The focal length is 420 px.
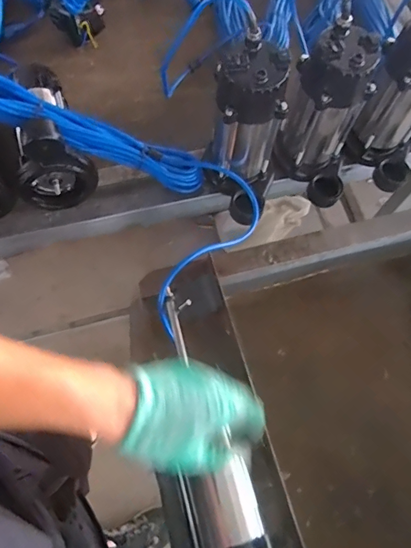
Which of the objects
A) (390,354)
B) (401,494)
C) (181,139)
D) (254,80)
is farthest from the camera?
(181,139)

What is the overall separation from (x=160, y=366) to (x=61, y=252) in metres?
1.206

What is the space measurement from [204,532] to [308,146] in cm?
56.3

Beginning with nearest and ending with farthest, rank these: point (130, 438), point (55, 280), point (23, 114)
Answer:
point (130, 438) < point (23, 114) < point (55, 280)

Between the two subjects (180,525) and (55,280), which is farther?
(55,280)

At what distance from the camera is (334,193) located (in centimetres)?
69.0

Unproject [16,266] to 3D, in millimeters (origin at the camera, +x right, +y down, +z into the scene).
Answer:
(-668, -25, 1480)

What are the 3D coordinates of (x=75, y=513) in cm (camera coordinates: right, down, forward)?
(-12.9, 23.9, 41.8)

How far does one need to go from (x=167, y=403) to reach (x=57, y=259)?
1246 mm

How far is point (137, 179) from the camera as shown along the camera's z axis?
730 mm

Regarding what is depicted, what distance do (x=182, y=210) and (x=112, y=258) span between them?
0.779 metres

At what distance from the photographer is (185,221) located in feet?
4.659

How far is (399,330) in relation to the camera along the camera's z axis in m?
0.761

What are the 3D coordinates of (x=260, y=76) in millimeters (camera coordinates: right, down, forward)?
(67, -241, 511)

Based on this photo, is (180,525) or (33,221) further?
(33,221)

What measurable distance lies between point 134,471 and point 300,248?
906 millimetres

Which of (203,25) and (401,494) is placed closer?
(401,494)

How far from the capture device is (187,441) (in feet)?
1.173

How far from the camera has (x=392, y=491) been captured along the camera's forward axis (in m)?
0.683

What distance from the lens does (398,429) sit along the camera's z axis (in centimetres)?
71.3

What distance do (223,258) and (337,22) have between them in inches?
13.99

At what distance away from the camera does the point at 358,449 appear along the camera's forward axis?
2.342 ft

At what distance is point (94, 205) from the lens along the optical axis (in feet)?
2.328
